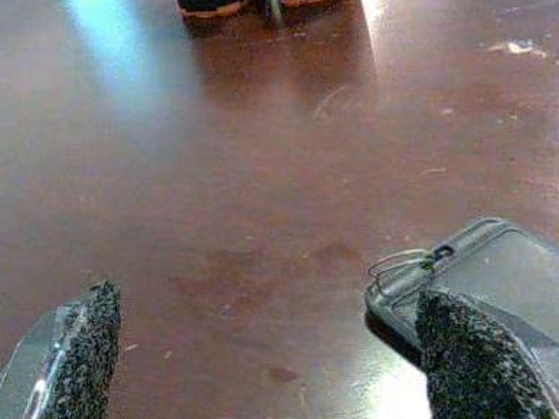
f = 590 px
What's the distance to point (551,42) from the camera position? (in m) Use a full sentence.
The distance from the camera to point (551,42) is 0.329 m.
What's the distance to point (405,366) from the camera position? (in m) Use a full sentence.
The distance from the camera to point (405,366) is 0.176 m.
What's the distance to point (516,61) from the camera position? (in m) Use a full sentence.
The distance from the camera to point (516,61) is 0.319 m.
What's the distance to point (343,402) from the camera position? (in m) Use a full sentence.
The distance from the camera to point (343,402) is 0.168 m.
